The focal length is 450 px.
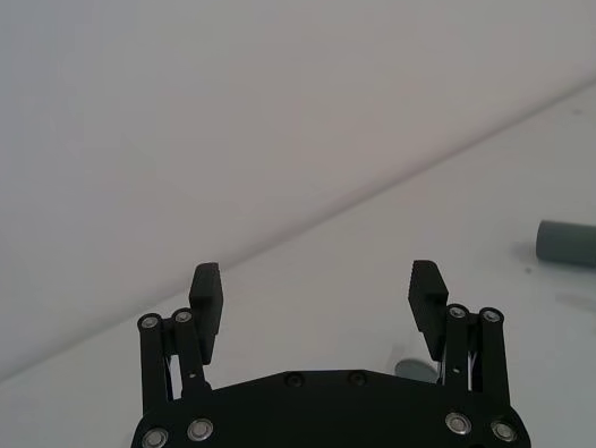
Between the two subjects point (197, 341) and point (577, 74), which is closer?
point (197, 341)

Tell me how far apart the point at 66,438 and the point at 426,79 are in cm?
40.8

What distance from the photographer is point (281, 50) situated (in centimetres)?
33.9

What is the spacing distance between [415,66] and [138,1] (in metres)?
0.24

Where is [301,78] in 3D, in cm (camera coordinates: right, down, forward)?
(0.3, -11.7, 36.0)

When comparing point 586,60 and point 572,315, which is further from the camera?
point 586,60

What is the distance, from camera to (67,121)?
0.29 metres

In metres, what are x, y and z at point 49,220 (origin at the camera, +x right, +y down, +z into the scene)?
(-0.178, -0.002, 0.318)

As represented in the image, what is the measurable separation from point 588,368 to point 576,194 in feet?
0.58

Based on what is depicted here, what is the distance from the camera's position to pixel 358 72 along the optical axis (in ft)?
1.26

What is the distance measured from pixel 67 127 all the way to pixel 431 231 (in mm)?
291

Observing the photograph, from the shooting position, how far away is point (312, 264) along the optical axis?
1.277 feet

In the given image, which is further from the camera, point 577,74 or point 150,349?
point 577,74

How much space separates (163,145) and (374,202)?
206 millimetres

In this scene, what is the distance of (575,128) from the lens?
0.46 meters

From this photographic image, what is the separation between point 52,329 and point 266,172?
0.703ft

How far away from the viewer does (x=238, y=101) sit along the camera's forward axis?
1.105ft

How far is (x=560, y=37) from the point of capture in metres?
0.47

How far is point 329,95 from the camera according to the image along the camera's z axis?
1.242ft

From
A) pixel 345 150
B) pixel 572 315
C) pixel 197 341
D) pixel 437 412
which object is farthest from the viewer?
pixel 345 150

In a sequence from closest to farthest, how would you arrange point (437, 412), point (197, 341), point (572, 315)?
1. point (437, 412)
2. point (197, 341)
3. point (572, 315)

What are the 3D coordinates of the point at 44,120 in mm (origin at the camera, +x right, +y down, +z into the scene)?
(-163, -66, 286)

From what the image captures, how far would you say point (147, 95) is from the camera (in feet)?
1.00
